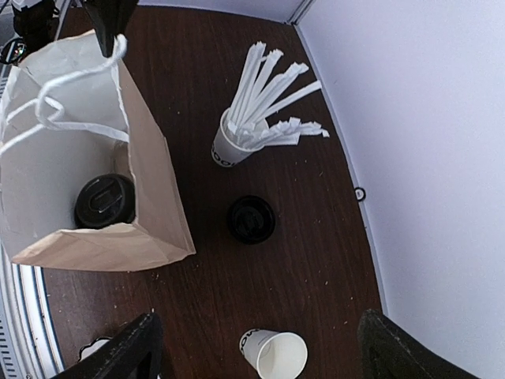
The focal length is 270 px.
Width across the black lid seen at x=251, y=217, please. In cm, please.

8.9 cm

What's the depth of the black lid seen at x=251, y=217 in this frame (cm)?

50.1 cm

